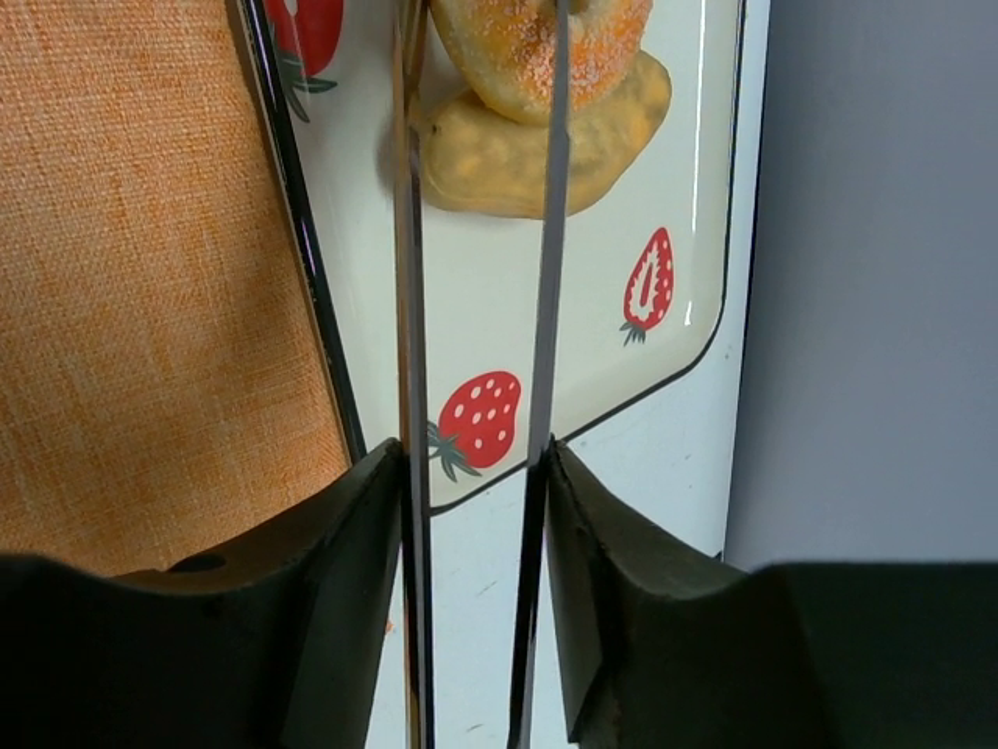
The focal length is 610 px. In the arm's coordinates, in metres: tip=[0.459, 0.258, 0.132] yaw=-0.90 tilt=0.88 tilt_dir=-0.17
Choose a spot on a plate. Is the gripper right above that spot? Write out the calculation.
Plate: pixel (646, 253)
Going straight down, the gripper lands at: (299, 360)
Gap right in the picture ≈ 0.211 m
Gap up in the picture ≈ 0.019 m
Picture right, in the arm's axes = (cos(yaw), sin(yaw)) = (cos(-0.90), sin(-0.90)) = (0.622, -0.783)
Picture up, in the arm's axes = (-sin(yaw), cos(yaw)) = (0.783, 0.622)
Move = gap right · picture right + gap up · picture up = 0.211 · (0.622, -0.783) + 0.019 · (0.783, 0.622) = (0.146, -0.153) m
New position = tip + move = (0.459, 0.258) + (0.146, -0.153) = (0.605, 0.105) m
Length of the move = √(0.146² + (-0.153)²) = 0.211 m
Lined up (within 0.02 m)? 0.211 ≥ 0.02, so no
